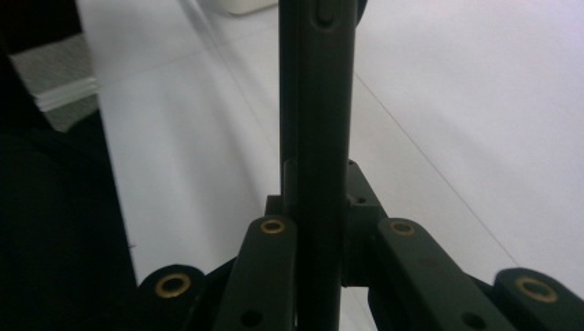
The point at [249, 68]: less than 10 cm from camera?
no
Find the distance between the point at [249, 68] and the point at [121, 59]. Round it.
approximately 12 cm
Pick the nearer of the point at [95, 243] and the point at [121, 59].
the point at [95, 243]
